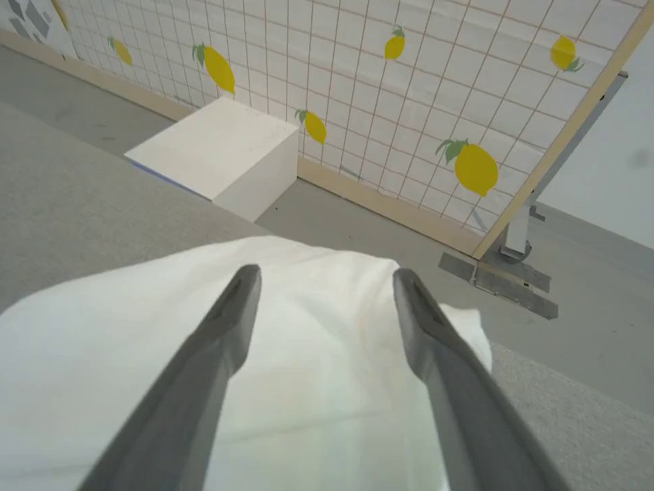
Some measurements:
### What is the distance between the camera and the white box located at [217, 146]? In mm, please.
Its depth is about 676 millimetres.

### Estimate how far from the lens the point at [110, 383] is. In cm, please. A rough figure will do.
It's 15 centimetres away.

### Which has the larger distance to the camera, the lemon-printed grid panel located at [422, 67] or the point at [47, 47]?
The point at [47, 47], by depth.

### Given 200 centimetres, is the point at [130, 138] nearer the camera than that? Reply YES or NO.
YES

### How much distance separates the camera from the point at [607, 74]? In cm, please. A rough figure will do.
I'd estimate 44 centimetres.

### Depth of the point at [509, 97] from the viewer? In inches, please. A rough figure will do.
That's 20 inches.

